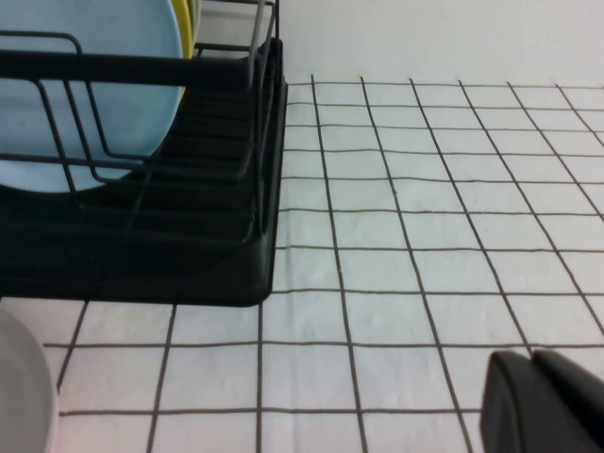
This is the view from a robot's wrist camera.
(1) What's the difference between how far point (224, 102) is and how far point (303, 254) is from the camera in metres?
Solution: 0.131
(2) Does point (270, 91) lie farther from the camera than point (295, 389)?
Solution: Yes
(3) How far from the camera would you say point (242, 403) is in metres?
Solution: 0.312
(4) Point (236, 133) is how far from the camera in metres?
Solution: 0.490
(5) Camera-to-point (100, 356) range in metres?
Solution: 0.328
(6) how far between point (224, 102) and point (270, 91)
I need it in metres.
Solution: 0.104
